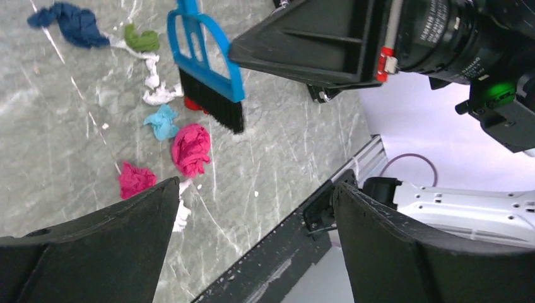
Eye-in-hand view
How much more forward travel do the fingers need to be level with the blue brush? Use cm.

7.9cm

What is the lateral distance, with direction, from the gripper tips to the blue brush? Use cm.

3.1cm to the left

